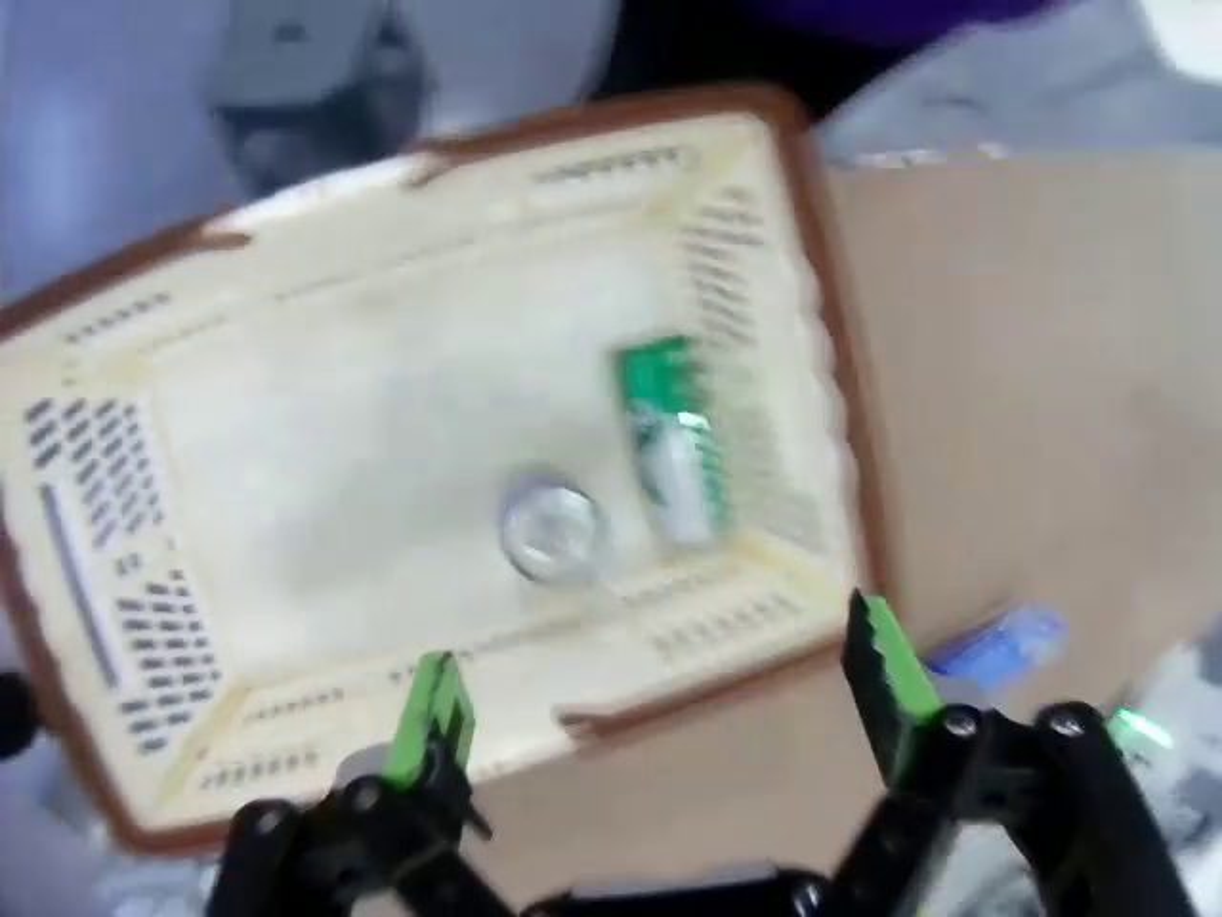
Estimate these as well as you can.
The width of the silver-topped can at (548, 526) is 2 inches.
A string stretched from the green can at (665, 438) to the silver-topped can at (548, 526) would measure 5 inches.
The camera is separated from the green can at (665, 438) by 16 inches.
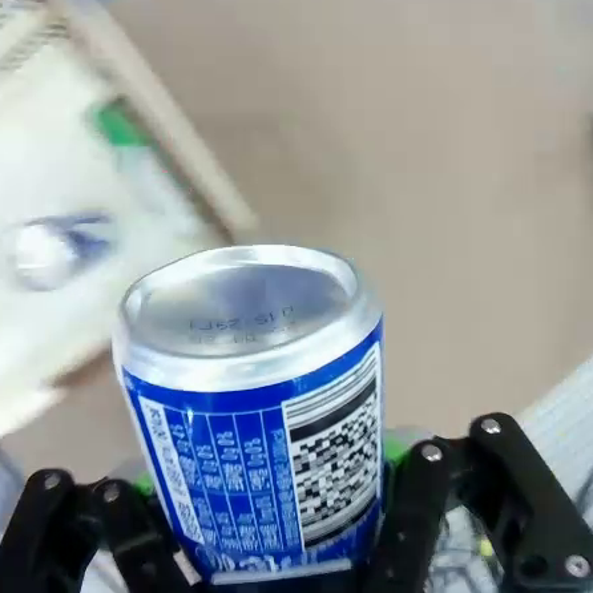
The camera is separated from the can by 17 inches.
